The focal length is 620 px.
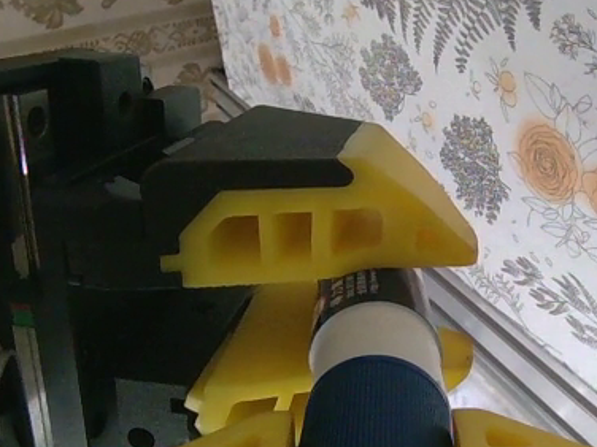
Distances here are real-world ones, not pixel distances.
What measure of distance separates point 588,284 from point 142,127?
22.4 centimetres

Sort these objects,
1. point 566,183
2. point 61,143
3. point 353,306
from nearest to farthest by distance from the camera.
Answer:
1. point 353,306
2. point 61,143
3. point 566,183

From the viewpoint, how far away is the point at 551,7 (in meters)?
0.244

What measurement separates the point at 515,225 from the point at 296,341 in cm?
21.0

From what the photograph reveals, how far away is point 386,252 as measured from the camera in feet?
0.415

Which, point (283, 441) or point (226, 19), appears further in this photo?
point (226, 19)

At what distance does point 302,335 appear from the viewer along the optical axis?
149mm

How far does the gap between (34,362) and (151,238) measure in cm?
4.0

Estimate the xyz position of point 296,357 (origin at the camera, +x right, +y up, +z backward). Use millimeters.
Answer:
(0, -30, -140)

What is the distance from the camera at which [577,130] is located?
10.07 inches

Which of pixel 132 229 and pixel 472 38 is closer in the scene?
pixel 132 229

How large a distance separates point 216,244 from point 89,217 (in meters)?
0.024

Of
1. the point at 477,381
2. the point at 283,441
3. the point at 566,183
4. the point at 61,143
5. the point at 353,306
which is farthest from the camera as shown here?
the point at 477,381

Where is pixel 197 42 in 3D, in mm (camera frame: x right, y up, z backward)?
(-123, 224, -772)

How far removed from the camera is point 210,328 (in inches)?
6.01

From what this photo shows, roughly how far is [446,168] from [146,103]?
24.4 centimetres

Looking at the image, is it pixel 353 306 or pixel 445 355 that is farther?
pixel 445 355

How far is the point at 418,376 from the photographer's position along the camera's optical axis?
0.094 metres

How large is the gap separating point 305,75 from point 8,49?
1.205 ft

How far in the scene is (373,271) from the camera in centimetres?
12.5

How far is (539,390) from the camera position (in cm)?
35.1

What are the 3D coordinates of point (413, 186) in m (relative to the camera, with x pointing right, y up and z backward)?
(0.024, 0.008, -0.127)

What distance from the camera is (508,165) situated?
1.008 feet
